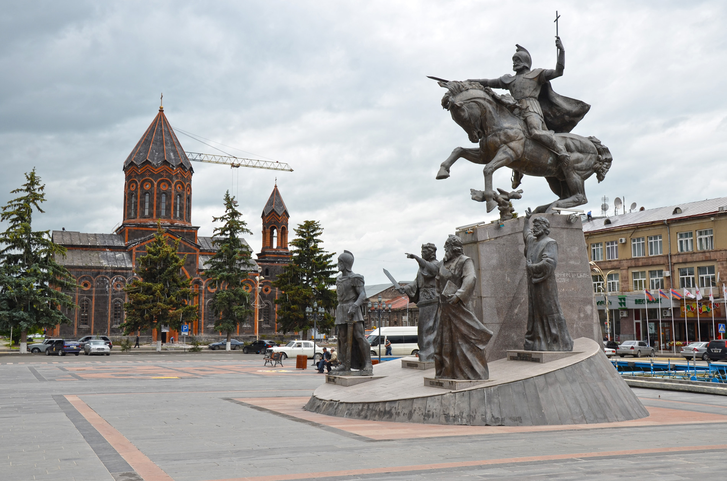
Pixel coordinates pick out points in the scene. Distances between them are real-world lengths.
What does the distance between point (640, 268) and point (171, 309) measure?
114 feet

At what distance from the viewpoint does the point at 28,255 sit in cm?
4206

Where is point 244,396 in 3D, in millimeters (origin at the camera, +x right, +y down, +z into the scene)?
(-2661, 3492, 14055)

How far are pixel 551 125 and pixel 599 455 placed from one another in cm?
746

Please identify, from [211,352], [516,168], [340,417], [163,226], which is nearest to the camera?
[340,417]

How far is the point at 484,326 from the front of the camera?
859 cm

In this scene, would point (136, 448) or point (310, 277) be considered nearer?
point (136, 448)

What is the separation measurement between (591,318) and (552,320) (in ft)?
5.79

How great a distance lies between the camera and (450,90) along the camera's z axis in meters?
10.8

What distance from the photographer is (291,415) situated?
10000mm

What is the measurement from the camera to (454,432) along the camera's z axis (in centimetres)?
768

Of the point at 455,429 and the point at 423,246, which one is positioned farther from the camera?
the point at 423,246

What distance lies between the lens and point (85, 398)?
1317cm

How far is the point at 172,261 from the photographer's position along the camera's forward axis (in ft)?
158

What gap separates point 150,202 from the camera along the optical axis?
207ft

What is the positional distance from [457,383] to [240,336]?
6076 cm

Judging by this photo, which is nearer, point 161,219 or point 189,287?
point 189,287

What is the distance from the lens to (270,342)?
49156 mm

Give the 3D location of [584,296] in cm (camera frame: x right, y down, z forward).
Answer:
(376, 96, 1066)

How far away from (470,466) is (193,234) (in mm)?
62162

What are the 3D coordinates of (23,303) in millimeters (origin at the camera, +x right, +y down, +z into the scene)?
(-22505, 4187, 41500)

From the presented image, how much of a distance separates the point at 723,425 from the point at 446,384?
3.94 m

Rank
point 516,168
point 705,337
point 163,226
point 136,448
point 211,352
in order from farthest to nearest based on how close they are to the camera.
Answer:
point 163,226 > point 211,352 > point 705,337 > point 516,168 > point 136,448
